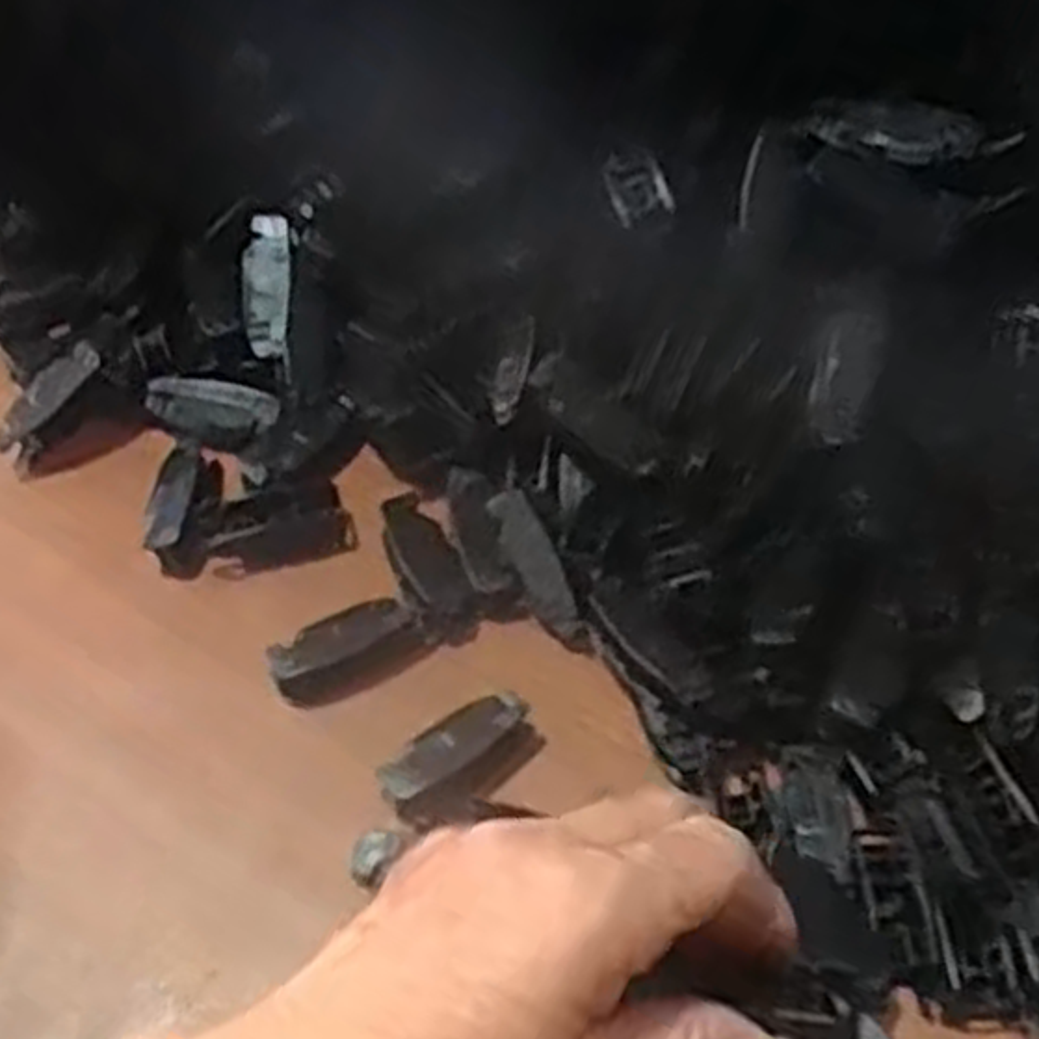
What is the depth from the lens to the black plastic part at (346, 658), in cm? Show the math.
Edges: (274, 686), (416, 607)
Physical size across the line of sight ≈ 5.0 cm
Size in pixels = √((416 − 274)² + (686 − 607)²) = 162 px
Focal length ≈ 1400 px
Depth = focal length × physical size ÷ size in pixels = 1400 × 5.0 ÷ 162 = 43.2 cm
